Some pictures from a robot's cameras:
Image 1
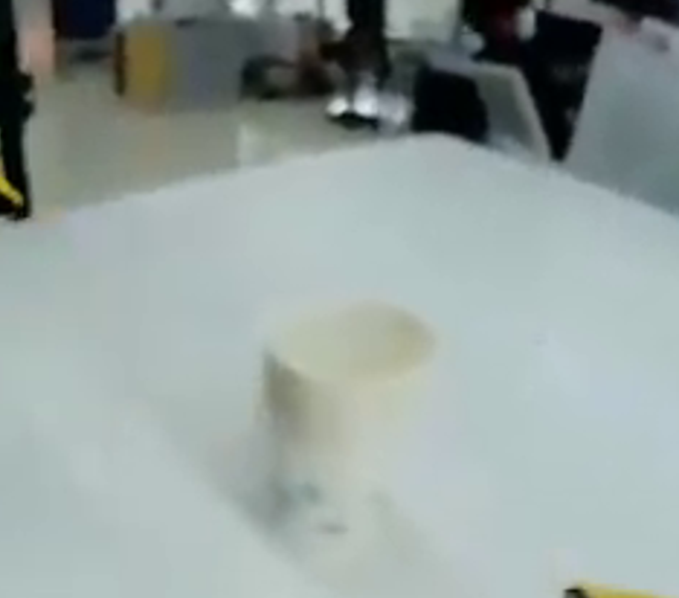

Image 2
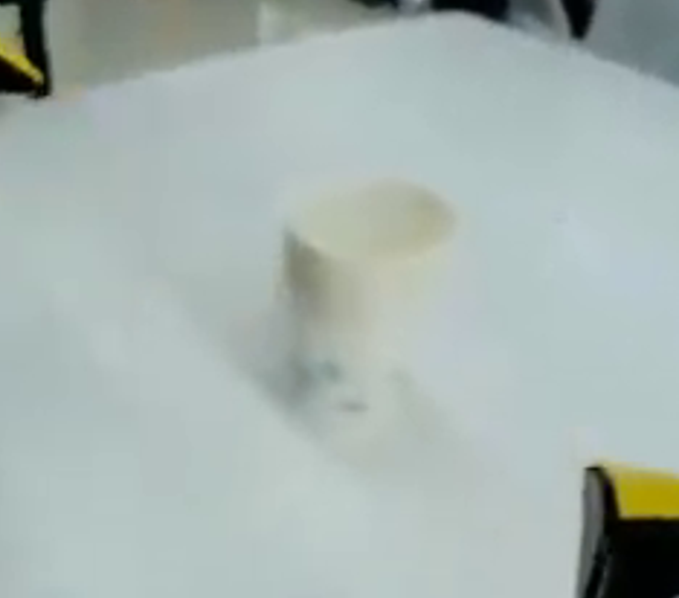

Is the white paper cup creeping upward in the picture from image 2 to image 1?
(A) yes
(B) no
B
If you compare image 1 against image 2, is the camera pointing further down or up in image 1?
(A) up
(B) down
A
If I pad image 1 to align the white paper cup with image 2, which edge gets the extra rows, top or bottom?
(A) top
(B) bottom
B
